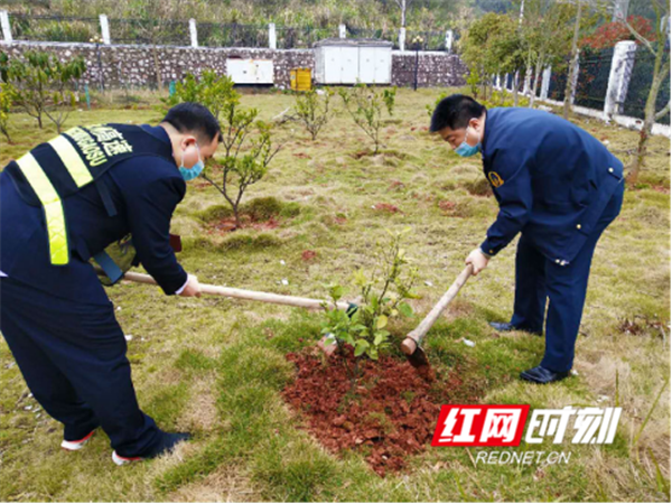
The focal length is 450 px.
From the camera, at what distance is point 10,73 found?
38.9 feet

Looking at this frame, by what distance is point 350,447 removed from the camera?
2607 millimetres

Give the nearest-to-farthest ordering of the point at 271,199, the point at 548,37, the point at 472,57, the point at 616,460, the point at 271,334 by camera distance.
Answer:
the point at 616,460 < the point at 271,334 < the point at 271,199 < the point at 548,37 < the point at 472,57

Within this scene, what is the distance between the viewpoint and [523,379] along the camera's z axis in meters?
3.18

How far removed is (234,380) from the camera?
3076 millimetres

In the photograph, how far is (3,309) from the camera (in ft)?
7.29

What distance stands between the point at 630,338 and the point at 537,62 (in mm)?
13004

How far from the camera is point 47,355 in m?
2.32

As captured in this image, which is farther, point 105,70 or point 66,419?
point 105,70

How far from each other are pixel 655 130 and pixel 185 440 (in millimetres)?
14570

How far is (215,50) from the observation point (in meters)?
25.6

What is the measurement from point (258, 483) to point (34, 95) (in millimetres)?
13502

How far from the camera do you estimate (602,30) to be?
18938mm

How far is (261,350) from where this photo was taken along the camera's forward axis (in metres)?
3.33

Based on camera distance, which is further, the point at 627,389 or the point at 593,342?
the point at 593,342

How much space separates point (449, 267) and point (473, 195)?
9.44ft

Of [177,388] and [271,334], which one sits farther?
[271,334]

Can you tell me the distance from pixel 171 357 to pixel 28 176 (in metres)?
1.85

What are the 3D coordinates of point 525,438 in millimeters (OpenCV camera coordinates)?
(1101, 1082, 2637)

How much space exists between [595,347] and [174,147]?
3.49 metres

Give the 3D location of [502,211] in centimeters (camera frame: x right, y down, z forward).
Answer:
(108, -27, 296)

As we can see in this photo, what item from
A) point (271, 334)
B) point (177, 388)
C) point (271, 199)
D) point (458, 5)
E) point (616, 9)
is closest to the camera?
point (177, 388)

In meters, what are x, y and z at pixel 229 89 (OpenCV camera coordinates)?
(-1.51, -2.30, 6.43)
